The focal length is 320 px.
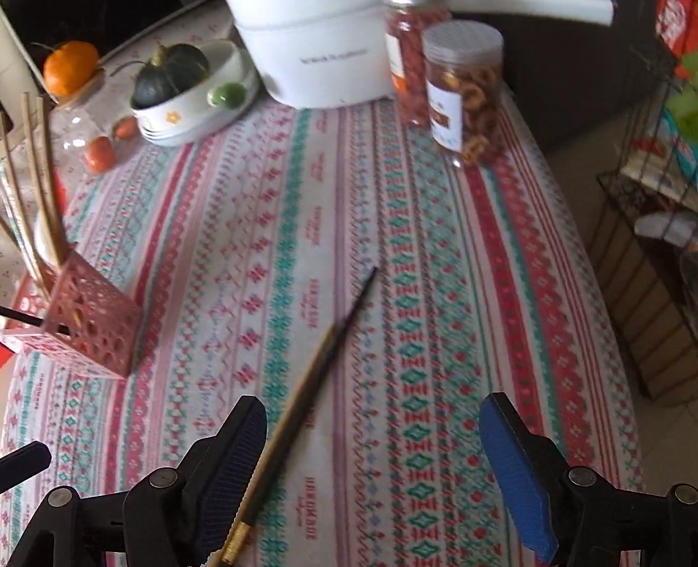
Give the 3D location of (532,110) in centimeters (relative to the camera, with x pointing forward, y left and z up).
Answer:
(56.1, -31.4, 30.5)

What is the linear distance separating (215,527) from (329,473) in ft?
0.515

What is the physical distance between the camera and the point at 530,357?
21.8cm

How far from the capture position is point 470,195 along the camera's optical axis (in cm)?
30.0

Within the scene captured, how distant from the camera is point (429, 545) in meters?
0.176

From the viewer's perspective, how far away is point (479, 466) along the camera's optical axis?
0.639 feet

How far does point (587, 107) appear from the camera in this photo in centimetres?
63.3

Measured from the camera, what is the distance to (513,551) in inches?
6.26

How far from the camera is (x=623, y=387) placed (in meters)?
0.194

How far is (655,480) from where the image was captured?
0.367m

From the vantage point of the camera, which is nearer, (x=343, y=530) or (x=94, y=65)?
(x=343, y=530)

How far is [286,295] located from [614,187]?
0.407 meters

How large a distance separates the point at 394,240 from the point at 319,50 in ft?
0.664

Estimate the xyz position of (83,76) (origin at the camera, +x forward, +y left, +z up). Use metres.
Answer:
(0.362, 0.361, 0.278)

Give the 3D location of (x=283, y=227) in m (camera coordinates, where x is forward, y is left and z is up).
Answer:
(0.325, 0.057, 0.048)

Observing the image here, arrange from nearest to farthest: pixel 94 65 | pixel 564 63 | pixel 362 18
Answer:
pixel 362 18 < pixel 94 65 < pixel 564 63

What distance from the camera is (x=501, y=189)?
297 mm

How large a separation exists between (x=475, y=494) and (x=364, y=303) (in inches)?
5.87

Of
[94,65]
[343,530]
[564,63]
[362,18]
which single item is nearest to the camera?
[343,530]

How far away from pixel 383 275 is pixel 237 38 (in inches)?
22.57

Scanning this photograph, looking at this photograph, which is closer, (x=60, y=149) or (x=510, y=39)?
(x=510, y=39)

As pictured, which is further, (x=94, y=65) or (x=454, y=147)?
(x=94, y=65)

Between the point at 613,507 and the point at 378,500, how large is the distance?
0.551ft
